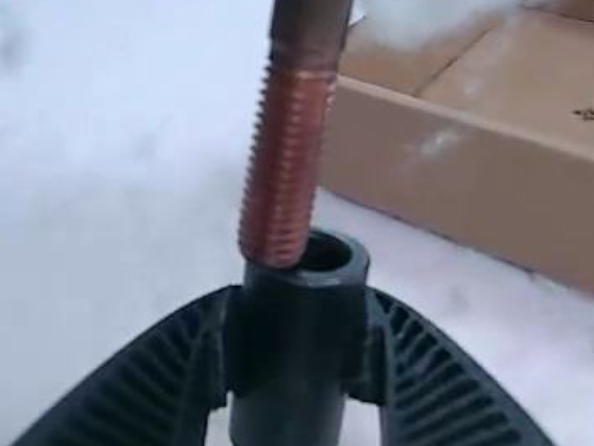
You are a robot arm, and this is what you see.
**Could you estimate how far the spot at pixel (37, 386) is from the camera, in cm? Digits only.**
18.7

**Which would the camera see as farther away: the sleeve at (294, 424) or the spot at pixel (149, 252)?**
spot at pixel (149, 252)

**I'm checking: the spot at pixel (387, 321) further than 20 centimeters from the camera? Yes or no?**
no

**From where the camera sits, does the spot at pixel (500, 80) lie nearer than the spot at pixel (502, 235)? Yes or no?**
no

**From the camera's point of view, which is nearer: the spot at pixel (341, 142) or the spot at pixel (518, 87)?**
spot at pixel (341, 142)

